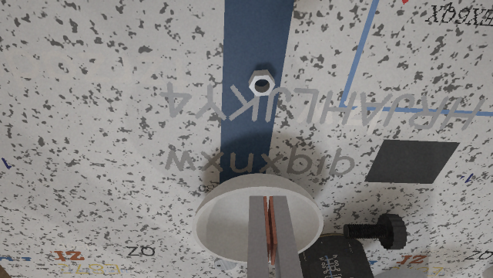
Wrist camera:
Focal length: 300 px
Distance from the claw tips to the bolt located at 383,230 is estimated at 6.8 in.
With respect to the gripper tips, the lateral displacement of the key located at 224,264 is 1.1 in left.
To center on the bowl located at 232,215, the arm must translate left.
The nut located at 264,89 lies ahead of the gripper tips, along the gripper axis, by 3.1 in.
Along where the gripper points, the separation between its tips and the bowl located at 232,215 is 3.1 in.
